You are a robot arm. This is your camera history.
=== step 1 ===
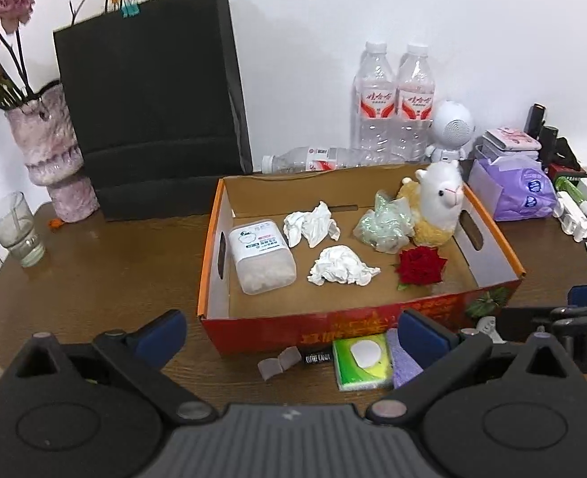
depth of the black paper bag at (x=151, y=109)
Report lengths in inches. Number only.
15.3
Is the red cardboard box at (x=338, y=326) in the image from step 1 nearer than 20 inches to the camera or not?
Yes.
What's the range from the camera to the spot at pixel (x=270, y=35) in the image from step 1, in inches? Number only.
17.0
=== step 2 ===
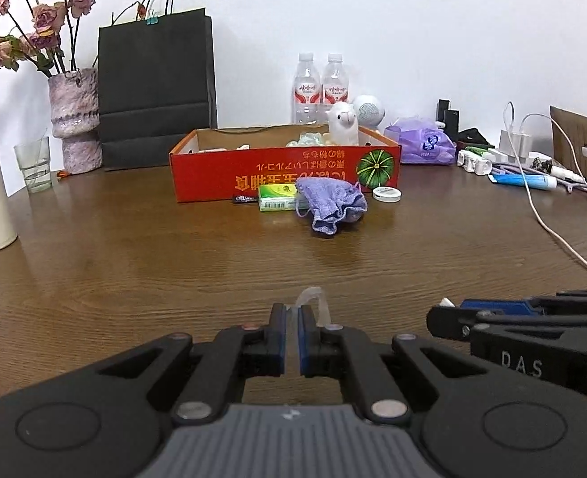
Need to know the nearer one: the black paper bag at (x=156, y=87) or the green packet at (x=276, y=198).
green packet
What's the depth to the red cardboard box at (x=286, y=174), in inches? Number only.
17.5
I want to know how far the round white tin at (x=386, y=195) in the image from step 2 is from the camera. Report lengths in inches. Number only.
17.8
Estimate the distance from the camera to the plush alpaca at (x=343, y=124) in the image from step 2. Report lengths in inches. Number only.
20.8
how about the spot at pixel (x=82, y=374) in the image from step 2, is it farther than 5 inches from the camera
No.
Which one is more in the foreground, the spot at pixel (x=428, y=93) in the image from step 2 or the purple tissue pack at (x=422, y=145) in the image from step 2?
purple tissue pack at (x=422, y=145) in the image from step 2
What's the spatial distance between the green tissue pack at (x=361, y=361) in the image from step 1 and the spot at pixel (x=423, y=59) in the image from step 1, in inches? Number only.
17.0
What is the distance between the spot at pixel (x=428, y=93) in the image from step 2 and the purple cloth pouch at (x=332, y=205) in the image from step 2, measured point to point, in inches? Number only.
24.4
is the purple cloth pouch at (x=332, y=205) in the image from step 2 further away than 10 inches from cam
Yes.
